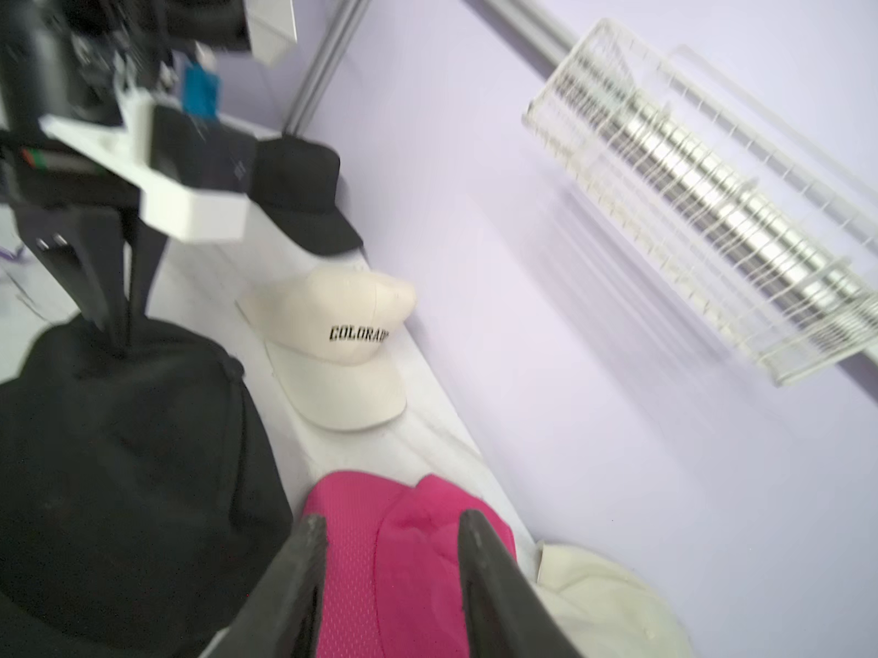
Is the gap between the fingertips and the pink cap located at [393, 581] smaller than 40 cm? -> yes
